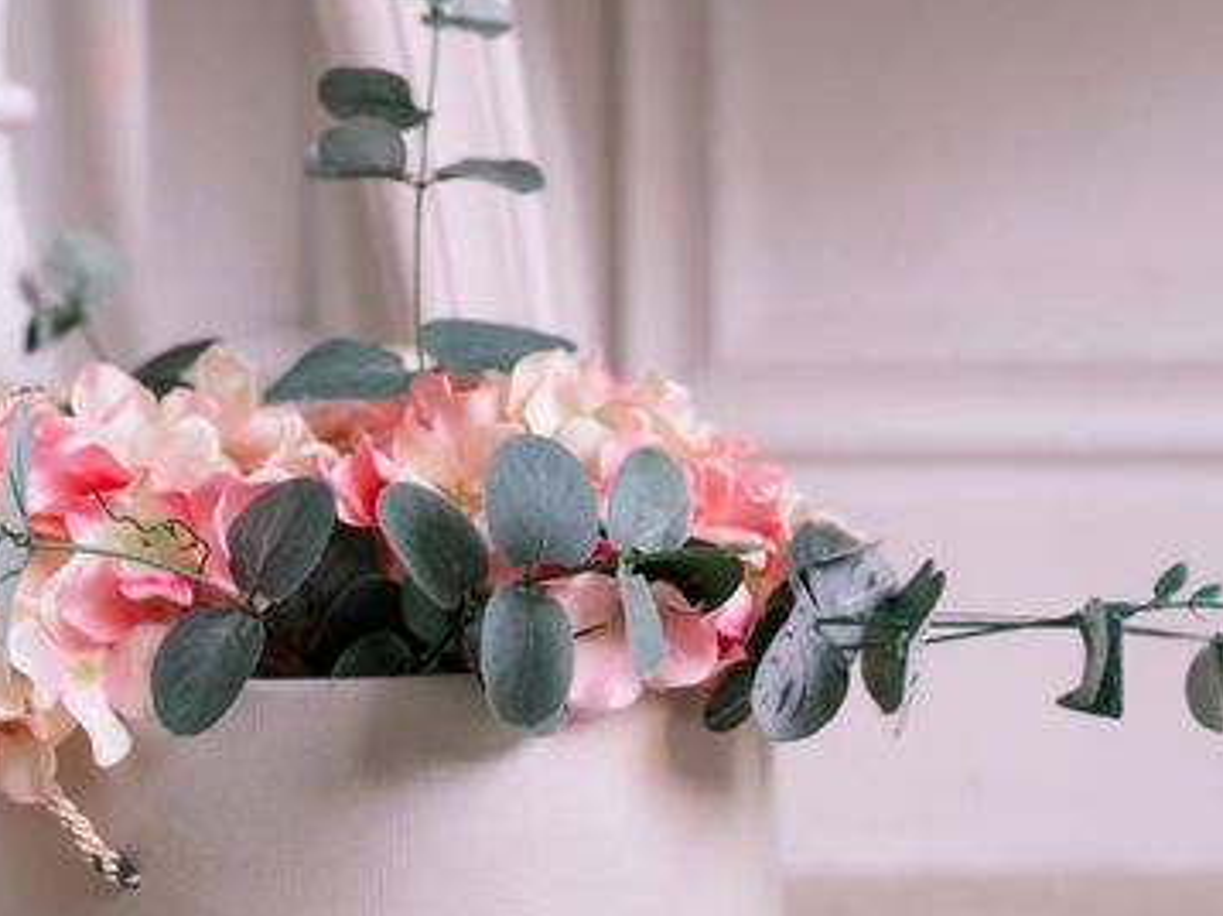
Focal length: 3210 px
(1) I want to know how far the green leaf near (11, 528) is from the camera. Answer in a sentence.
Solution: The depth of the green leaf near (11, 528) is 78.3cm.
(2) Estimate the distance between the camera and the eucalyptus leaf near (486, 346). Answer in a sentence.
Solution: The z-distance from the camera to the eucalyptus leaf near (486, 346) is 88.6cm.
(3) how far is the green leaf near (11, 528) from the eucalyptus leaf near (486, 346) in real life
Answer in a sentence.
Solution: The straight-line distance between the eucalyptus leaf near (486, 346) and the green leaf near (11, 528) is 15.7cm.
